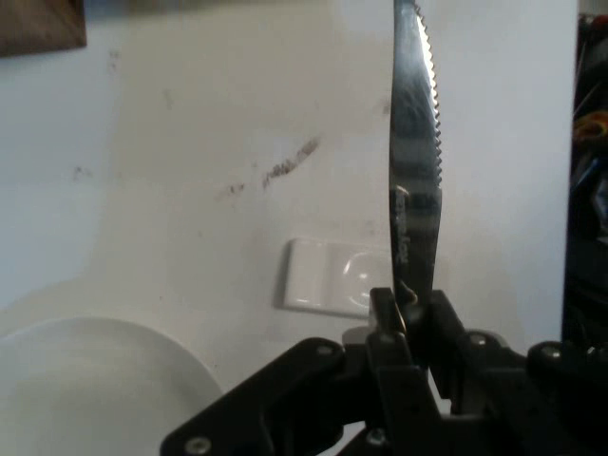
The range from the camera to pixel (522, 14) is 39 centimetres.
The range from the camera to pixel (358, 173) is 37 centimetres.
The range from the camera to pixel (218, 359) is 36 centimetres.
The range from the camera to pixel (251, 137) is 37 centimetres.
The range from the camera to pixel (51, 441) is 34 centimetres.
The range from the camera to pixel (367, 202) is 37 centimetres.
